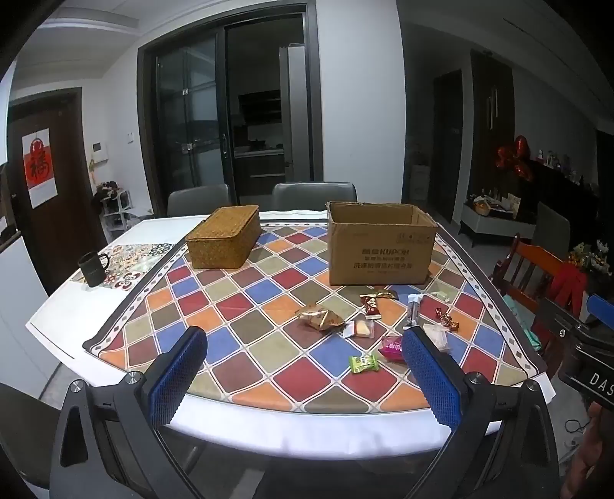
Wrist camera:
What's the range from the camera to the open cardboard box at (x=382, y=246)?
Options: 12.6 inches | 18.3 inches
18.3 inches
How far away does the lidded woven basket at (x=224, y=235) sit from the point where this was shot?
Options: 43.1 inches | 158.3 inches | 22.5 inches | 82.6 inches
22.5 inches
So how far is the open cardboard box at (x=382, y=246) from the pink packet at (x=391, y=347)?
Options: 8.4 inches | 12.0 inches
8.4 inches
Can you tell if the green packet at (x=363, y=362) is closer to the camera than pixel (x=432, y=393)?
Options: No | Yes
No
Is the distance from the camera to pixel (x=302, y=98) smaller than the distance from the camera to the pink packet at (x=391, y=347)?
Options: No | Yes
No
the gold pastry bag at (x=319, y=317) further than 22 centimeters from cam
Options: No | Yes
Yes
